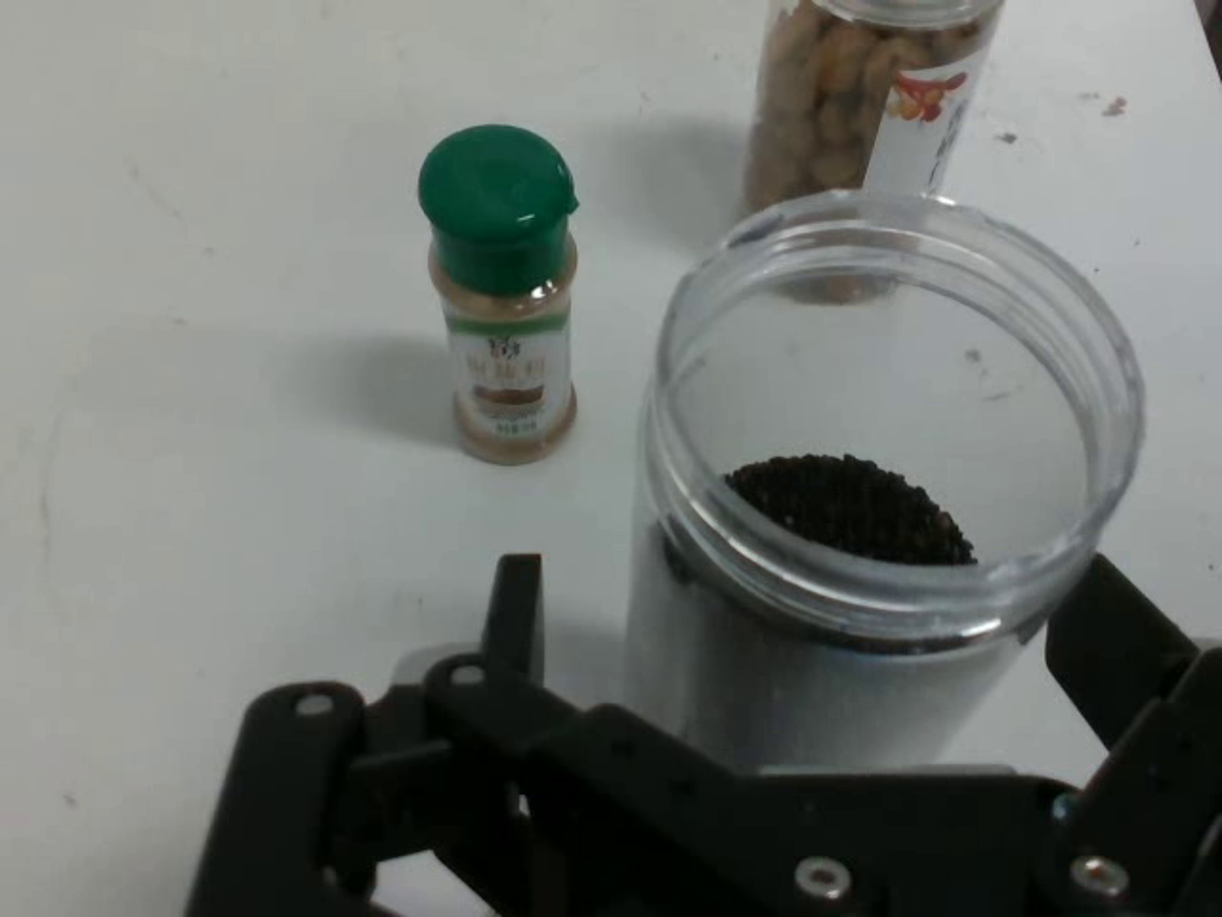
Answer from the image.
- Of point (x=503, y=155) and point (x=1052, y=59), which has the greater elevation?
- Point (x=503, y=155)
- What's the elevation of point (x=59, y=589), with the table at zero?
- Approximately 0.0 inches
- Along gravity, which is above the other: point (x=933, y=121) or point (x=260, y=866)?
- Point (x=260, y=866)
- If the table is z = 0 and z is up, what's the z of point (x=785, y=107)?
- Approximately 2.4 inches
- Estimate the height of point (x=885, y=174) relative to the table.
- Approximately 2.0 inches
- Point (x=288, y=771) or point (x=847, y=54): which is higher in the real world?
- Point (x=288, y=771)
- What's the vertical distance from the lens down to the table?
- Approximately 11.6 inches
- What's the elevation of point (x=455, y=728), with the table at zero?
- Approximately 6.5 inches
